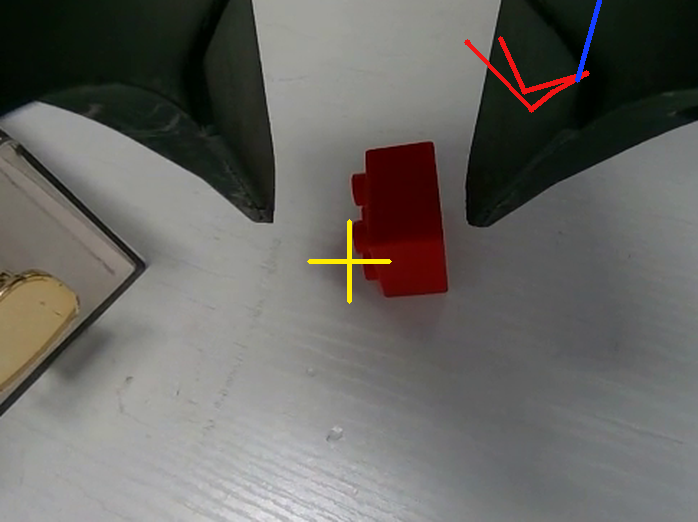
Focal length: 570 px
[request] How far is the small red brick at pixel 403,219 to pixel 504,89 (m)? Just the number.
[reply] 0.042
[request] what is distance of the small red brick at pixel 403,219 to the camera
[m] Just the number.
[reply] 0.146
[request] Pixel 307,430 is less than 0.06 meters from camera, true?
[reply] No.
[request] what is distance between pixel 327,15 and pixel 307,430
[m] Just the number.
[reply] 0.169
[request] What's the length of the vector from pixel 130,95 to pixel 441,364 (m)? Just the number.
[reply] 0.116
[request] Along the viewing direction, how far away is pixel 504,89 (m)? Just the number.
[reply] 0.116
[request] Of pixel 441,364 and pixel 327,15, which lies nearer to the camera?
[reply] pixel 441,364
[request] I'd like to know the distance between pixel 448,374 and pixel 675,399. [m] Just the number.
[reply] 0.058
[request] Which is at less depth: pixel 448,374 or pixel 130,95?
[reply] pixel 130,95
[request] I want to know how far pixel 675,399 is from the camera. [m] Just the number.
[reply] 0.143
